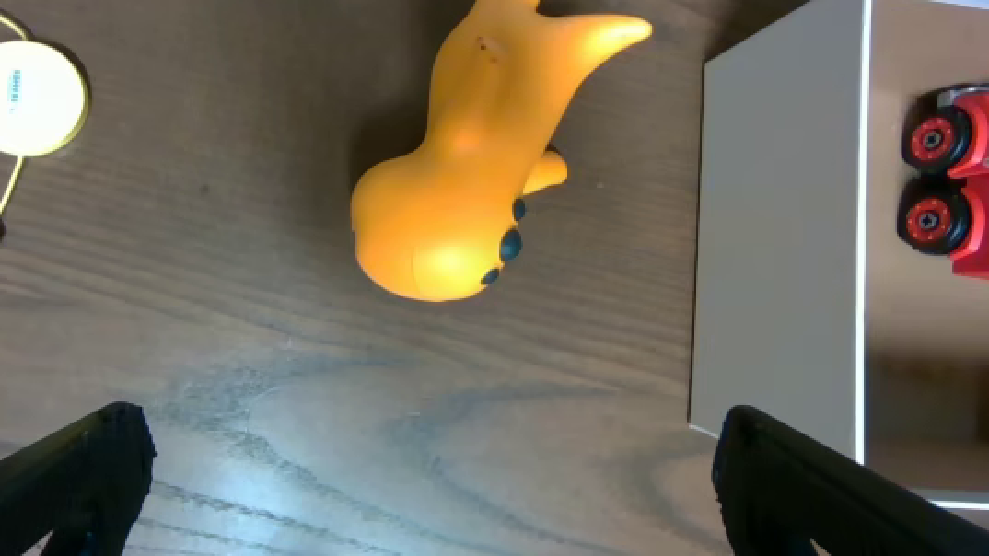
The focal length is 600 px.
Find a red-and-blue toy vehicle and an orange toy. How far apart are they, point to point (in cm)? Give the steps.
Red-and-blue toy vehicle: at (958, 133), depth ≈ 29.0 cm
Orange toy: at (439, 207), depth ≈ 22.2 cm
Offset across the image ≈ 25.9 cm
Depth offset = 29.0 - 22.2 = 6.8 cm
Straight-line distance = √(offset across the image² + depth offset²) = √(25.9² + 6.8²) = 26.8 cm
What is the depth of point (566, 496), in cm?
28.4
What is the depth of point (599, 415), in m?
0.29
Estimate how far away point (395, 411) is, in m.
0.28
